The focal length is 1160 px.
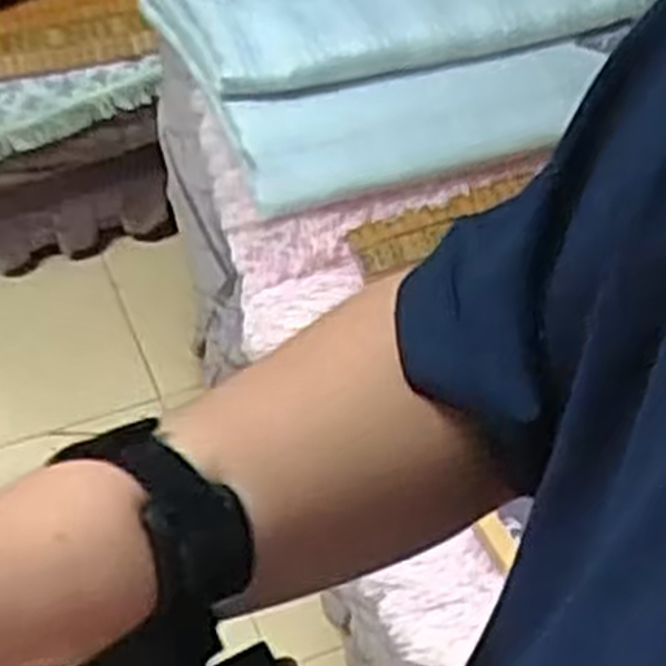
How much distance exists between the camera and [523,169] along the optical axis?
157.0cm

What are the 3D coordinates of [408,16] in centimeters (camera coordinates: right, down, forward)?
(9.5, -40.0, 148.9)

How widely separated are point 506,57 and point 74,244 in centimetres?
97.1

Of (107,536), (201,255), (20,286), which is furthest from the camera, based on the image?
(20,286)

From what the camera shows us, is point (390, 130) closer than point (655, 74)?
No

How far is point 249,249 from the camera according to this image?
1.452 meters

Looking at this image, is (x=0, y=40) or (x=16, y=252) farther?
(x=16, y=252)

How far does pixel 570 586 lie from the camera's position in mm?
328

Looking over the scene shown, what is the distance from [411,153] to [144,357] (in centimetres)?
77.0

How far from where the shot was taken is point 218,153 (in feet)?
4.897

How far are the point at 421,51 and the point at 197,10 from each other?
0.949 feet

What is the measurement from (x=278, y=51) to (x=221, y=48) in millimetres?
78

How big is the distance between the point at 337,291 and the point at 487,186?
247mm

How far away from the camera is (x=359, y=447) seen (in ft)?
1.192

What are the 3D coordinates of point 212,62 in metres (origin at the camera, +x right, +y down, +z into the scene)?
(-0.149, -0.333, 1.443)

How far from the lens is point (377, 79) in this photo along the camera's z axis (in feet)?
4.707

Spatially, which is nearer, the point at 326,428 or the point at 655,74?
the point at 655,74

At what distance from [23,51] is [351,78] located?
0.678 meters

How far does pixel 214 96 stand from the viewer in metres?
1.453

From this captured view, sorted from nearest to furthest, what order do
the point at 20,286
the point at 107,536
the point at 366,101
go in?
the point at 107,536, the point at 366,101, the point at 20,286

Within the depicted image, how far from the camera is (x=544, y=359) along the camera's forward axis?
1.170ft

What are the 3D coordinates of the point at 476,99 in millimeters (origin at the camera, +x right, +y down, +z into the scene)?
(185, -301, 1516)

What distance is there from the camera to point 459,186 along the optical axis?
153.0 cm
